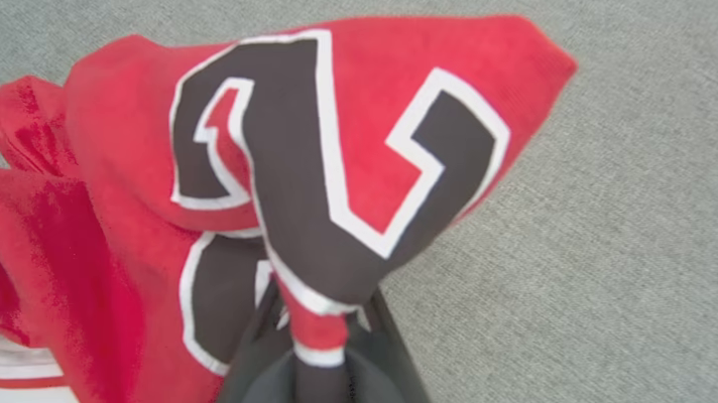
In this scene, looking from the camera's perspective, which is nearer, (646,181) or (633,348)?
(633,348)

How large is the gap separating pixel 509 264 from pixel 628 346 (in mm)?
51

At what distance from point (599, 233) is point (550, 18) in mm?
115

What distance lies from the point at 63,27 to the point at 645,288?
11.68 inches

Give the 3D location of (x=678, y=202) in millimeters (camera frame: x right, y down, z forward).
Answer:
(132, 0, 220)

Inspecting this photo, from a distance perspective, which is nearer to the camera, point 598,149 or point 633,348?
point 633,348

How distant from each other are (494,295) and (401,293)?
36 mm

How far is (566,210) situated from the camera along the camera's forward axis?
8.44 inches

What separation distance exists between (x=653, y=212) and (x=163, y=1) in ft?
0.822

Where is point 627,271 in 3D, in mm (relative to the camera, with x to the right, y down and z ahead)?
(105, 28, 205)

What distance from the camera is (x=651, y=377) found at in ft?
0.621

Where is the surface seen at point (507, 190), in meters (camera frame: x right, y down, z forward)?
(0.061, -0.004, 0.216)

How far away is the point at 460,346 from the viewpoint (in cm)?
19.0

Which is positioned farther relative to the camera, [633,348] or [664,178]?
[664,178]

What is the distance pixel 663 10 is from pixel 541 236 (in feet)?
0.504

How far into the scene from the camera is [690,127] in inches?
9.35

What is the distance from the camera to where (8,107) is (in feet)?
0.613

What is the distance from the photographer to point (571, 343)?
19.3 centimetres

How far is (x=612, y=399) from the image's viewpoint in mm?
185

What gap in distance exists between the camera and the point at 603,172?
223mm

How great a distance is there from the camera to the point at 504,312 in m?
0.196
